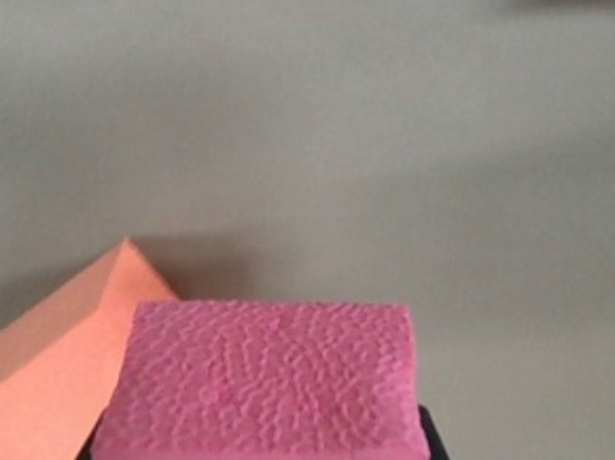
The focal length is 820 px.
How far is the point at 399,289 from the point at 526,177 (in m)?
0.059

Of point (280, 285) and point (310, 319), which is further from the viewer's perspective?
point (280, 285)

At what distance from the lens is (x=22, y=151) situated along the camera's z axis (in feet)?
0.868

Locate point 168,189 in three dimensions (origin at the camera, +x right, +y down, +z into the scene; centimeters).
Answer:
(-4.6, -1.4, 27.2)

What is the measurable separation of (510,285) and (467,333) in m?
0.023

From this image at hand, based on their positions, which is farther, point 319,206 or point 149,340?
point 319,206

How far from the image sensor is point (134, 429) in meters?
0.133

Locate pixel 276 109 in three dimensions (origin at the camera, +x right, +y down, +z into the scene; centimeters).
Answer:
(-1.0, -4.0, 26.6)

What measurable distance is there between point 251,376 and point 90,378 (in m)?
0.096

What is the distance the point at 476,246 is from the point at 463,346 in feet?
0.124

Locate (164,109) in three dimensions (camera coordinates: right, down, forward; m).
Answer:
(-0.046, -0.039, 0.264)

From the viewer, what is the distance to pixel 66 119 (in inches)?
10.33

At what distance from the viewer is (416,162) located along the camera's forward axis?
27.6 cm

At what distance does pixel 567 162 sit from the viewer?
281 millimetres

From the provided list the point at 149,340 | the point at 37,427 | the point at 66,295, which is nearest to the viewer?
the point at 149,340

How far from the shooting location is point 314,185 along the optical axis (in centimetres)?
27.6

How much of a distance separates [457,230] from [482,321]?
36mm

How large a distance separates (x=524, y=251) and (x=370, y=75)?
84 millimetres

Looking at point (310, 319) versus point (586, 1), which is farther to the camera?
point (586, 1)

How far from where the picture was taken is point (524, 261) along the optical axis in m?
0.291

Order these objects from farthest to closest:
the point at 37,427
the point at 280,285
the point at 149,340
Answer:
1. the point at 280,285
2. the point at 37,427
3. the point at 149,340

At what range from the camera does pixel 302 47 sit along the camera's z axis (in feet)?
0.855

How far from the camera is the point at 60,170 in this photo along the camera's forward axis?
26.8 cm
